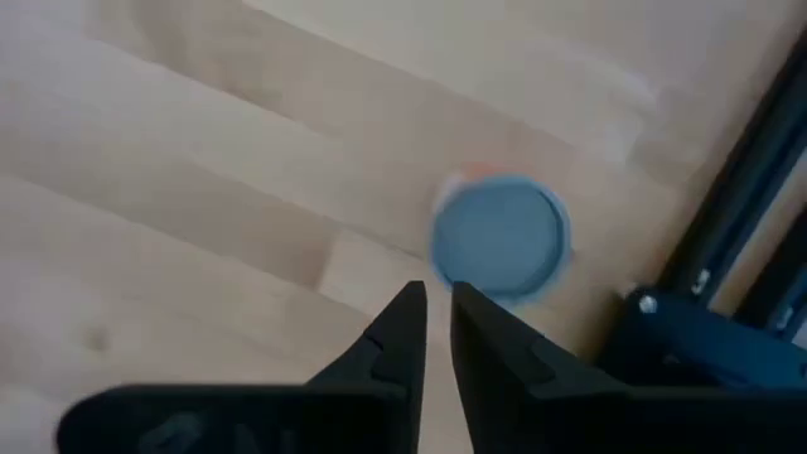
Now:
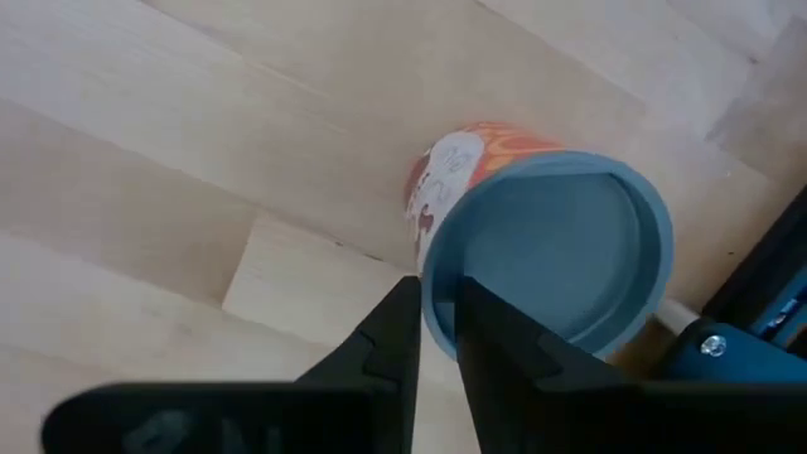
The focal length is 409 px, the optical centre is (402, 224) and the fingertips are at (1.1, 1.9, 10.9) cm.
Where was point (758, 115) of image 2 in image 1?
[656, 146]
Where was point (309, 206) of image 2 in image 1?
[370, 223]
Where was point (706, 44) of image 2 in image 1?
[609, 106]
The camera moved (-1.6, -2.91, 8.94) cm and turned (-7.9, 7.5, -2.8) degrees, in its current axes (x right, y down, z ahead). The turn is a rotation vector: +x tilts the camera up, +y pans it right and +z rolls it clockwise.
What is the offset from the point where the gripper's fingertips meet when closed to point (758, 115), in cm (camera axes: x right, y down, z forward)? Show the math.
In image 1: (656, 146)
Lens distortion: small
With the camera's turn undone = (656, 146) rotated by (7.9, -7.5, 2.8) degrees = (598, 104)
Parallax in x = 598 - 758 = -160 px
Pixels from centre = 598 - 402 = 196 px
Depth = (focal length * move right - pixels from centre * move ahead) / parallax = (409 * (-1.6) - 196 * 8.94) / (-160) = (-654.4 - 1752.24) / (-160) = -2406.64 / (-160) = 15.0 cm
Right of the camera: about 13.2 cm
Down from the camera: about -4.1 cm
From the fingertips = (right, down, depth) - fingertips = (13.2, -4.1, 15.0) - (1.1, 1.9, 10.9) = (12.1, -6.0, 4.1) cm
Would the fingertips close on that exact spot? no
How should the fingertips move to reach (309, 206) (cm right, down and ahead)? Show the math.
In image 1: (370, 223)
Lens distortion: small
With the camera's turn undone = (370, 223) rotated by (7.9, -7.5, 2.8) degrees = (316, 163)
Parallax in y = 163 - 206 = -43 px
Pixels from centre = 163 - 224 = -61 px
Depth = (focal length * move down - pixels from centre * move ahead) / parallax = (409 * (-2.91) - (-61) * 8.94) / (-43) = (-1190.19 - (-545.34)) / (-43) = -644.85 / (-43) = 15.0 cm
Right of the camera = (x - centre x) * depth / focal length = (309 - 402) * 15.0 / 409 = -3.4 cm
Down from the camera = (y - centre y) * depth / focal length = (206 - 224) * 15.0 / 409 = -0.7 cm
From the fingertips = (right, down, depth) - fingertips = (-3.4, -0.7, 15.0) - (1.1, 1.9, 10.9) = (-4.5, -2.6, 4.1) cm
Would the fingertips close on that exact spot? no
